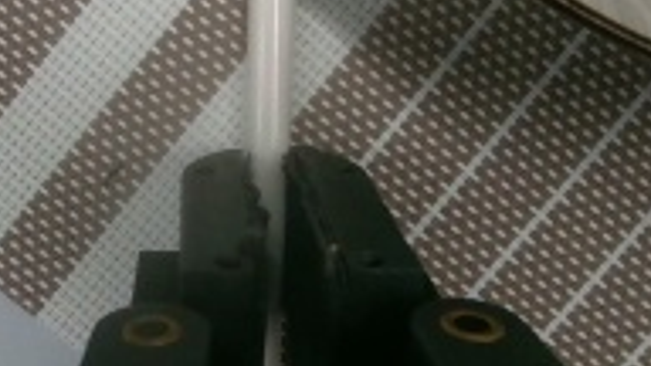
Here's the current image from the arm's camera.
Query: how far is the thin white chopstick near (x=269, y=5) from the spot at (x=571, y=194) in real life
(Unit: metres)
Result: 0.053 meters
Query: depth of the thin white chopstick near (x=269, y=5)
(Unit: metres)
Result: 0.103 meters
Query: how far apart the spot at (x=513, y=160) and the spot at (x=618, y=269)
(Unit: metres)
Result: 0.023 meters
